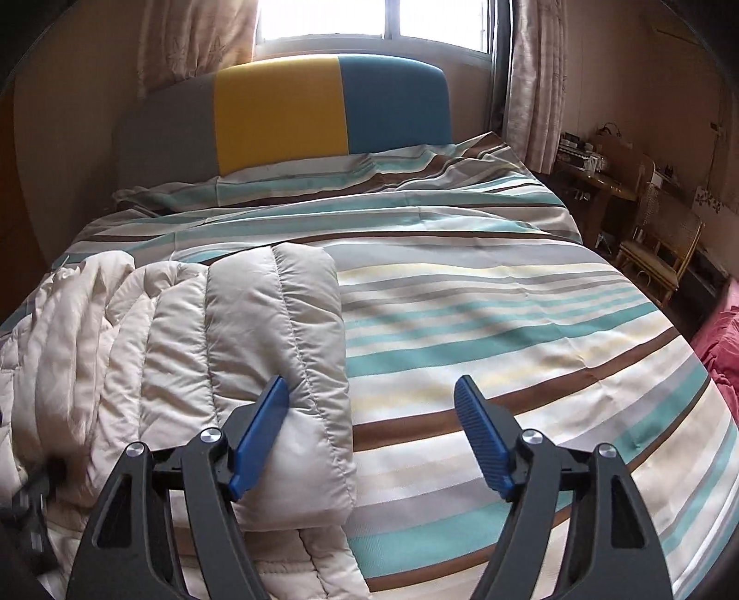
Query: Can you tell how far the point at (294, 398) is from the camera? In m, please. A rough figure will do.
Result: 0.12 m
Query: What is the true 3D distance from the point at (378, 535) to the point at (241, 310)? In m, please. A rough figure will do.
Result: 0.14 m
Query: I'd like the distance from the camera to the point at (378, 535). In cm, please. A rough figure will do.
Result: 10 cm
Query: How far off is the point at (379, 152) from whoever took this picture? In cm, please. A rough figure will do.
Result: 74 cm
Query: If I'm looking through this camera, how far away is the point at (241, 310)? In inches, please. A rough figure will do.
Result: 6 in
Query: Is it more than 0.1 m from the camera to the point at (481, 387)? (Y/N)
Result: Y
